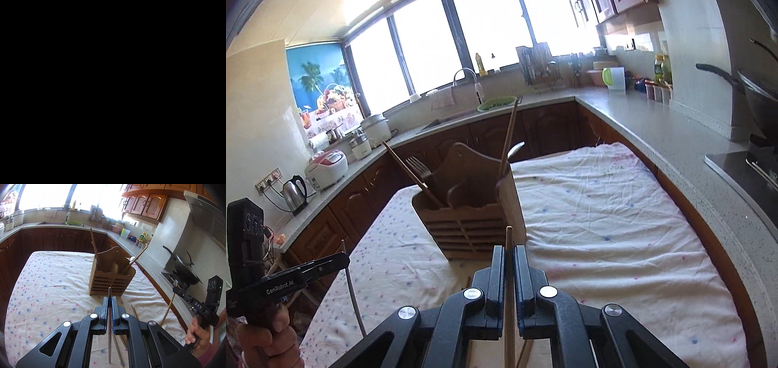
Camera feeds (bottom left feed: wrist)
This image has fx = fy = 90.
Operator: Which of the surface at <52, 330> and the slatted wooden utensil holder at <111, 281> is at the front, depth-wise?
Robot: That would be the surface at <52, 330>.
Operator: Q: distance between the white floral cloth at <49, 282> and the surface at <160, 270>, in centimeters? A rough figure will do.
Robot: It's about 81cm.
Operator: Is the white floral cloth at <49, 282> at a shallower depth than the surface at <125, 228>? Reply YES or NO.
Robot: YES
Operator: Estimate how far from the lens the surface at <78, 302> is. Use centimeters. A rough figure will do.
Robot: I'd estimate 28cm.
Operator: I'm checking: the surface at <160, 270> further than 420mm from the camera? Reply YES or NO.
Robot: YES
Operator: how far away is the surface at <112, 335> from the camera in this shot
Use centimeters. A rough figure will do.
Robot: That's 23cm.
